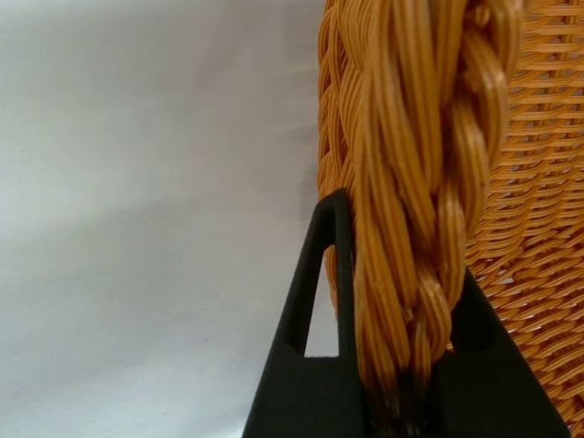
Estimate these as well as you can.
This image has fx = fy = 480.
From the viewpoint, the spot at pixel (201, 216) is farther than the spot at pixel (173, 41) by approximately 2.6 cm.
The spot at pixel (138, 186) lies at roughly 16.0 cm from the camera.
Of the two, the spot at pixel (42, 27) and the spot at pixel (56, 398), the one nearest the camera is the spot at pixel (42, 27).
Along the camera's viewing axis, the spot at pixel (184, 154) is 16.1 cm out.
